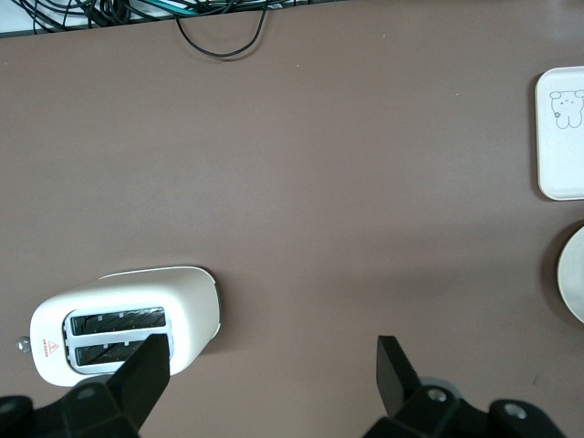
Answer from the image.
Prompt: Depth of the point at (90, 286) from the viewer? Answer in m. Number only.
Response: 0.527

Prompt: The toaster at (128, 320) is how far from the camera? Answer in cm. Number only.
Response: 51.8

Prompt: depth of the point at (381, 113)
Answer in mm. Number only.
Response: 606

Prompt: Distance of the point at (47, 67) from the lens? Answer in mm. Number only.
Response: 620

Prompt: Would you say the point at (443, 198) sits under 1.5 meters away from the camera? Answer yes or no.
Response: Yes

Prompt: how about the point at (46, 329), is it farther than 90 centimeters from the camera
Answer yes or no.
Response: No

